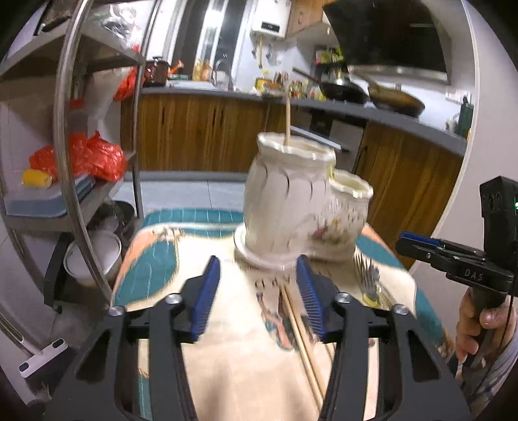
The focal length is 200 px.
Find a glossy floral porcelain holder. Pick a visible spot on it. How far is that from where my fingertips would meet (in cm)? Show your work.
Where the fingertips would meet: at (256, 264), depth ≈ 13.1 cm
Glossy floral porcelain holder: at (299, 211), depth ≈ 18.9 cm
Forward = object depth - fingertip depth = 18.9 - 13.1 = 5.8 cm
Right of the fingertips ≈ 4.1 cm
Down from the fingertips ≈ -3.6 cm
Straight-line distance = √(forward² + right² + down²) = √(5.8² + 4.1² + (-3.6)²) = 8.0 cm
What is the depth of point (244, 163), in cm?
168.1
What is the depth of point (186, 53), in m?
1.508
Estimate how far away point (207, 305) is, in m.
0.085
